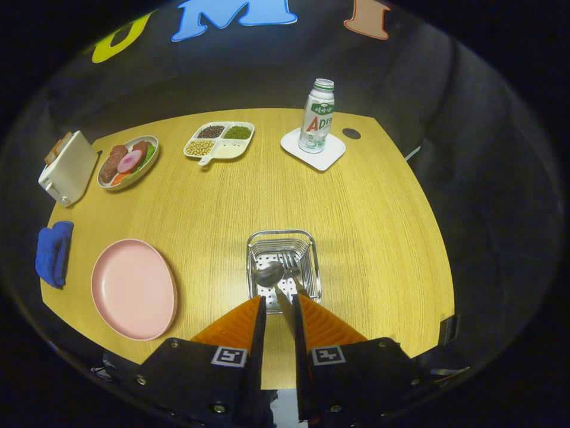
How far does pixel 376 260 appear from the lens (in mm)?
304

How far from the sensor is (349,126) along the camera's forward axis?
504 millimetres

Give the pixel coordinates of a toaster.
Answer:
(69, 168)

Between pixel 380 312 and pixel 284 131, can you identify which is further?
pixel 284 131

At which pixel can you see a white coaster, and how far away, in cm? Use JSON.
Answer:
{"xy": [313, 152], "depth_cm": 41.7}

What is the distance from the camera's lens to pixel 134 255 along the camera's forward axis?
0.266m

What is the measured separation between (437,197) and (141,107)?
1.038 meters

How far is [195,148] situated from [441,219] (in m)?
0.732

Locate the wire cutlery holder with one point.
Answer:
(284, 268)

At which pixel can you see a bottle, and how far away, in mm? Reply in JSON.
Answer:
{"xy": [317, 116], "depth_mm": 331}

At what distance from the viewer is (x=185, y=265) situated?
0.283 m

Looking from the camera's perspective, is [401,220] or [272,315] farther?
[401,220]

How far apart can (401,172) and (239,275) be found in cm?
45.7

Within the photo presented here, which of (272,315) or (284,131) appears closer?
(272,315)

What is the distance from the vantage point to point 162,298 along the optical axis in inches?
9.38

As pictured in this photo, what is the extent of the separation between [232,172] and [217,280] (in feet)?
0.815

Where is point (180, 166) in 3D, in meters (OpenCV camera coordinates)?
(-0.240, -0.130, 0.395)

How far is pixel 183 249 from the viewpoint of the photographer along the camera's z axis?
0.971 ft

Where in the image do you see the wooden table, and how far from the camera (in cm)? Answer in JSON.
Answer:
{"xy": [371, 226], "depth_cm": 34.0}

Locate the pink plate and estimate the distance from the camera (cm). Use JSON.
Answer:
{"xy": [133, 289], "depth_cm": 23.8}

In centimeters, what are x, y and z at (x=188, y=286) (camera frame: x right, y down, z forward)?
(-15.5, 13.3, 26.6)

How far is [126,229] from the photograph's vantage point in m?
0.302

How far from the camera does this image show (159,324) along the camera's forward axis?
211 millimetres
